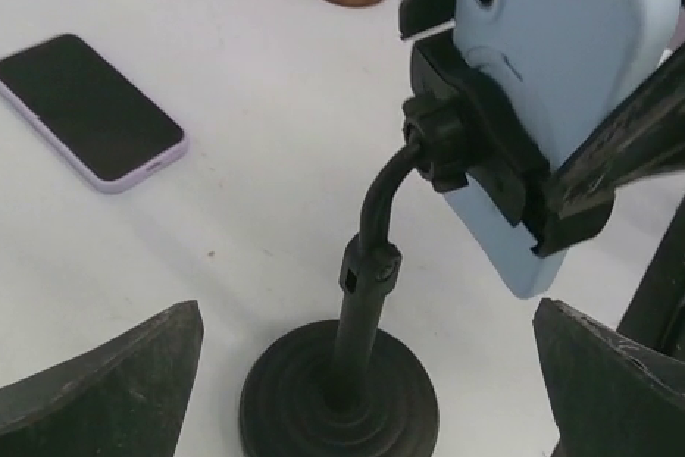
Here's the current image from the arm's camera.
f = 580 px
the phone at (112, 134) left/right from fingers - 18.3 cm left
remaining stroke from the gripper tips to the black stand at (337, 409) - 4.4 cm
the black stand at (337, 409) lateral position vs fingertips - 1.8 cm left
the phone at (112, 134) axial distance ahead of gripper - 22.9 cm
